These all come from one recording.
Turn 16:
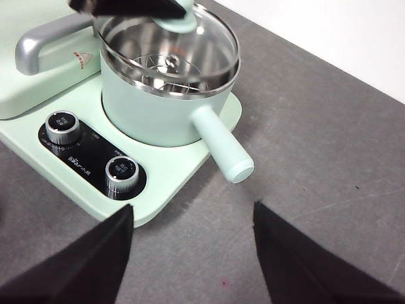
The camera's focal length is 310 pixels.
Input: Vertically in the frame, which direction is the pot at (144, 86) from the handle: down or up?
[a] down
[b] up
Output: b
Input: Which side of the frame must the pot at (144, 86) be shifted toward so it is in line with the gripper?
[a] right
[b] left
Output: a
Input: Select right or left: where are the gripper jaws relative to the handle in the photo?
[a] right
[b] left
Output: b
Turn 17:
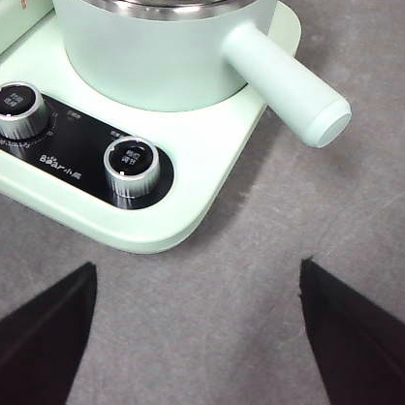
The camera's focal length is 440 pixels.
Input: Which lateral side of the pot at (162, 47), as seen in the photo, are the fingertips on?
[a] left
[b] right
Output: b
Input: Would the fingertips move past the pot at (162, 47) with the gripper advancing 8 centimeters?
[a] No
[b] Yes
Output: a
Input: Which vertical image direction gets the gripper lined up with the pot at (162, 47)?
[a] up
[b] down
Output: a
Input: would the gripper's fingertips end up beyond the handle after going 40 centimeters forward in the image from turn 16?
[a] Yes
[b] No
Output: a
